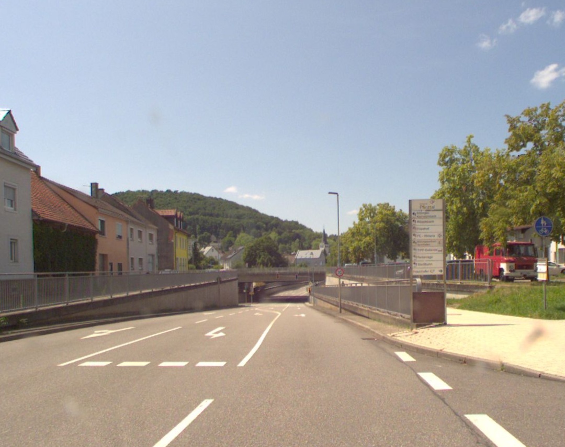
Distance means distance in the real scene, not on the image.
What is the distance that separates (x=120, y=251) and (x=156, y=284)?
16121 mm

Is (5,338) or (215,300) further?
(215,300)

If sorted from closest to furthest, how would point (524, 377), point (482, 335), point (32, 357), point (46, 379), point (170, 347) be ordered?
point (524, 377) < point (46, 379) < point (32, 357) < point (482, 335) < point (170, 347)

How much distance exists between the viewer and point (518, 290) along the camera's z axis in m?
20.7

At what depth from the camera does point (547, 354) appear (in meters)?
8.85

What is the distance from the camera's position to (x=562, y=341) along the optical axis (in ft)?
33.0

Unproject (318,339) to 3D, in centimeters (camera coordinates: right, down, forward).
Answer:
(106, 333, 1426)

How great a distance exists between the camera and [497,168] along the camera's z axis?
25.3 meters

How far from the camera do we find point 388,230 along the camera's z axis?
4735 centimetres

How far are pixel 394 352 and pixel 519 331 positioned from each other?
3294 mm

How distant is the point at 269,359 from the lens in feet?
33.3

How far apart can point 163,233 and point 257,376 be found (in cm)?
6813

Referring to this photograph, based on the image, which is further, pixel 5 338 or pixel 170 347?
pixel 5 338

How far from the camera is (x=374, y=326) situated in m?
17.4

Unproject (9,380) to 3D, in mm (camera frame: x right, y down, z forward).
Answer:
(-4403, 2531, 8190)

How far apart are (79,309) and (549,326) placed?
1767 centimetres

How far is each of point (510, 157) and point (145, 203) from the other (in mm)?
57526

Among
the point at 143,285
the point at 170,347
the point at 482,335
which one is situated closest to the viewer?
the point at 482,335

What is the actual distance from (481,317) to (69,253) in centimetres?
2899

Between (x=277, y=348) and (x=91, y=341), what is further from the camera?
(x=91, y=341)

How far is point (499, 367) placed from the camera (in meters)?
8.31

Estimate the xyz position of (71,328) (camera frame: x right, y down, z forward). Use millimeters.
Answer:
(-7548, 3793, 18311)

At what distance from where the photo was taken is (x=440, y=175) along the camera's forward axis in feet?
113
